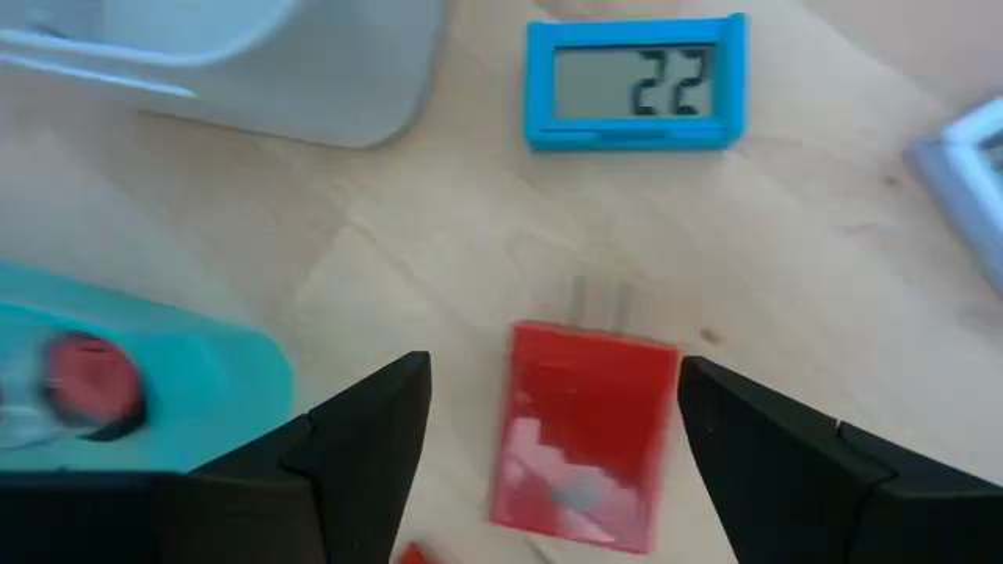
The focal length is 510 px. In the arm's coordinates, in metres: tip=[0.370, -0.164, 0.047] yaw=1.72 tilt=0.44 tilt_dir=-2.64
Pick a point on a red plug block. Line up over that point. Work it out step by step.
Red plug block: at (593, 378)
Spot straight below the gripper: (559, 366)
Offset right in the image ≈ 0.008 m
Offset up in the image ≈ -0.003 m
Image right, in the arm's axes = (cos(yaw), sin(yaw)) = (cos(1.72), sin(1.72)) = (-0.149, 0.989)
Image up, in the arm's axes = (-sin(yaw), cos(yaw)) = (-0.989, -0.149)
Move = offset right · image right + offset up · image up = 0.008 · (-0.149, 0.989) + (-0.003) · (-0.989, -0.149) = (0.002, 0.008) m
Target = tip + move = (0.370, -0.164) + (0.002, 0.008) = (0.372, -0.156) m
Length of the move = √(0.002² + 0.008²) = 0.008 m
Lined up before the move (within 0.02 m)? 0.008 < 0.02, so yes
